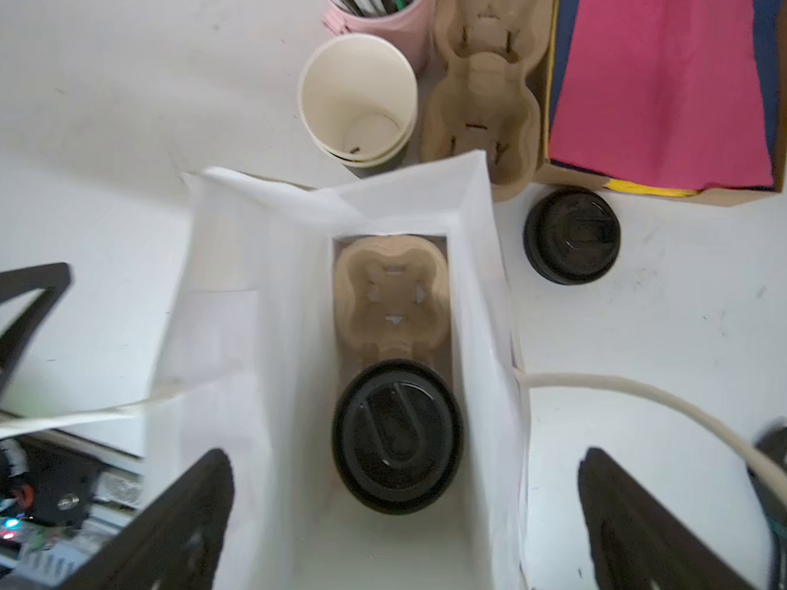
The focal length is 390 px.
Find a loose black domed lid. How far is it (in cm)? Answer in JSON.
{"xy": [571, 236], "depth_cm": 36.6}
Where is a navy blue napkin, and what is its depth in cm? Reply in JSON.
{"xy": [567, 29], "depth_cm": 36.2}
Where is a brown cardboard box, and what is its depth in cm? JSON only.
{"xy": [784, 90], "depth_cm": 34.3}
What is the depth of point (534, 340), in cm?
38.7
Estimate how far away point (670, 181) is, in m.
0.344
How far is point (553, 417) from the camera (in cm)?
37.9
